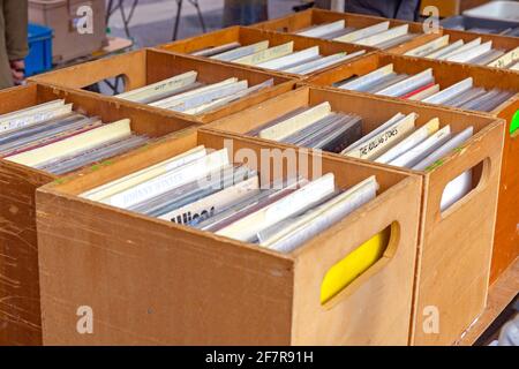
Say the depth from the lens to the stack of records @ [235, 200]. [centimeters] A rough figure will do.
210 centimeters
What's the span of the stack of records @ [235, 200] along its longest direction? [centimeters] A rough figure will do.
45 centimeters
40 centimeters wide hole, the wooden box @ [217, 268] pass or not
yes
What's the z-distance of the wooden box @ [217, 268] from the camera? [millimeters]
1784 millimeters
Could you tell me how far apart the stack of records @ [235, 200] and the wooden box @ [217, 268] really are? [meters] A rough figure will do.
0.32 meters
